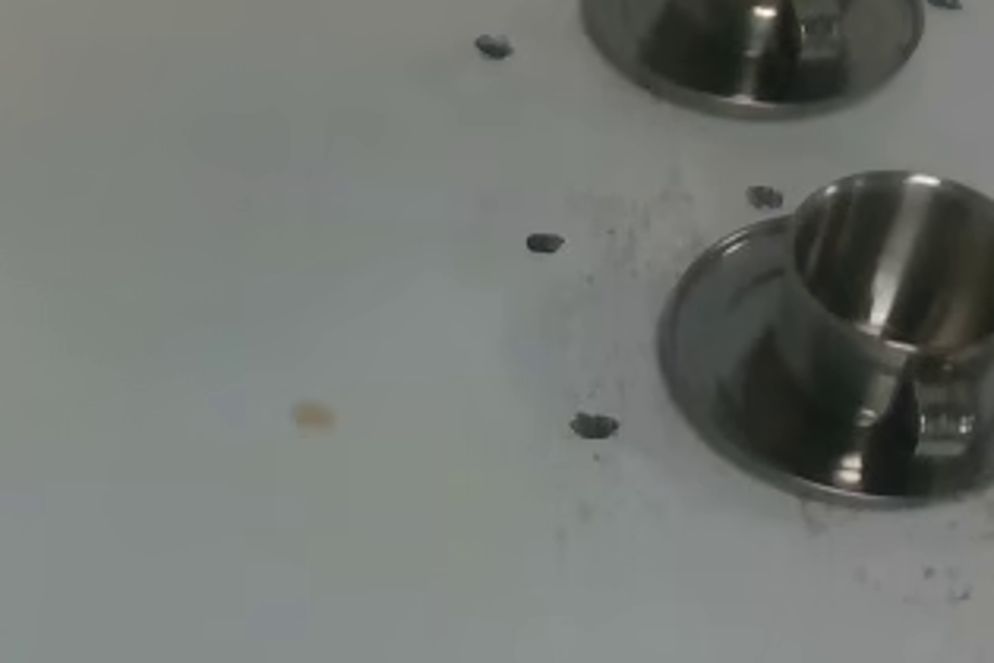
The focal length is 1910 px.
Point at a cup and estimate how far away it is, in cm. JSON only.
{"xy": [916, 276], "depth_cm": 46.1}
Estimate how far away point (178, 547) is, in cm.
44.7
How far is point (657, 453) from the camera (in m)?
0.464
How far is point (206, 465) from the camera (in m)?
0.461
